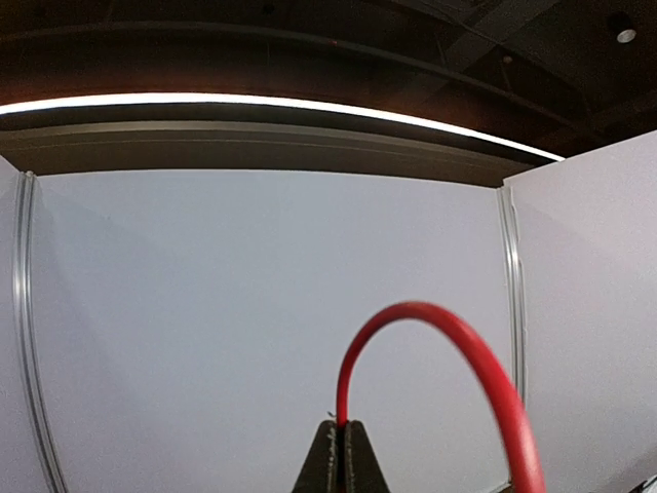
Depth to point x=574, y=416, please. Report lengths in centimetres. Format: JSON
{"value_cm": 72.0}
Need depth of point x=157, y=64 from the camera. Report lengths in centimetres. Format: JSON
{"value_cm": 209.0}
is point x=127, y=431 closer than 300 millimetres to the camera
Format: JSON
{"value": false}
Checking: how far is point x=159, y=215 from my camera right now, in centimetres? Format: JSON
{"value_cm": 60.4}
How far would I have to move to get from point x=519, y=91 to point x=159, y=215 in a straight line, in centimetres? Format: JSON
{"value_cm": 317.7}
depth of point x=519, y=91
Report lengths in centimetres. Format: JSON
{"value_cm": 261.0}
